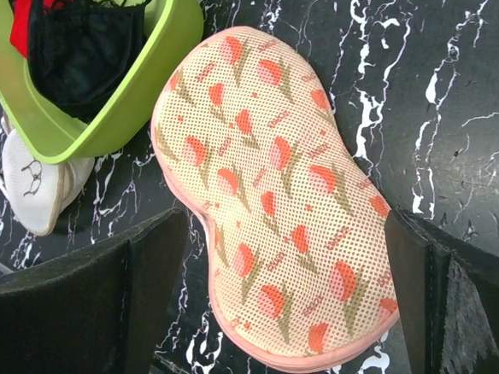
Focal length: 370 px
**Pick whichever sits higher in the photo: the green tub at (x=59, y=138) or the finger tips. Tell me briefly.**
In the photo, the green tub at (x=59, y=138) appears higher than the finger tips.

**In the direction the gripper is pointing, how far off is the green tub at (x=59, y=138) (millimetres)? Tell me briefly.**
The green tub is 252 mm ahead.

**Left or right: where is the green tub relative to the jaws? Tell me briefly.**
I'd say left.

